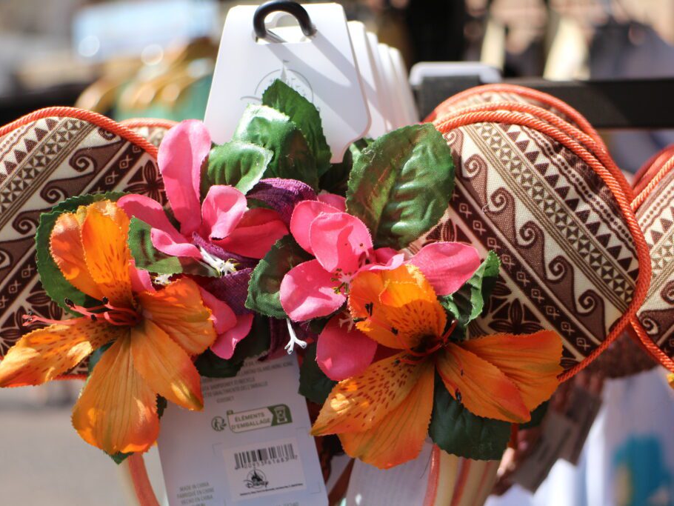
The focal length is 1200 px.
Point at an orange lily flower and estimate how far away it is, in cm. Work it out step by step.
Pixel: (116, 321)
Edge pixels: (87, 206), (139, 451)
Apparent size = √((139 - 87)² + (451 - 206)²) = 250 px
True size ≈ 8.9 cm
Depth = focal length · true size / apparent size = 1200 · 8.9 / 250 = 42.7 cm
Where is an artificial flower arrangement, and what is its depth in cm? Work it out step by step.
Pixel: (284, 294)
Edge pixels: (38, 262), (556, 335)
Apparent size = √((556 - 38)² + (335 - 262)²) = 523 px
True size ≈ 18.6 cm
Depth = focal length · true size / apparent size = 1200 · 18.6 / 523 = 42.7 cm
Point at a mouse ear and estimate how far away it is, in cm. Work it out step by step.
Pixel: (545, 221)
Edge pixels: (481, 91), (604, 348)
Apparent size = √((604 - 481)² + (348 - 91)²) = 285 px
True size ≈ 10.1 cm
Depth = focal length · true size / apparent size = 1200 · 10.1 / 285 = 42.5 cm
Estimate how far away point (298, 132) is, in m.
0.435
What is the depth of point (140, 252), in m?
0.424
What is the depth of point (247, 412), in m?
0.458
